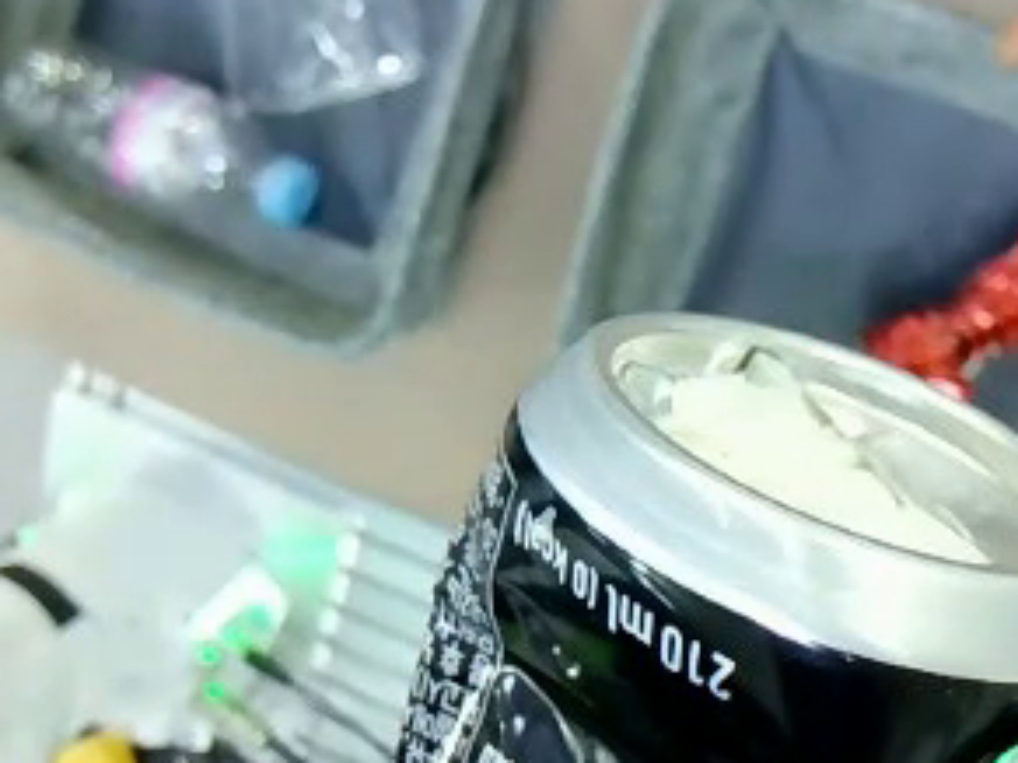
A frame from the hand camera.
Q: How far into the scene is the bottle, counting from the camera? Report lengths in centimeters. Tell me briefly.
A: Depth: 57.9cm.
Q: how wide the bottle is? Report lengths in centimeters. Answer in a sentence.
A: It measures about 6.0cm.
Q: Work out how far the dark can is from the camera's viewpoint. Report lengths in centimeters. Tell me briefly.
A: About 8.7cm from the camera.
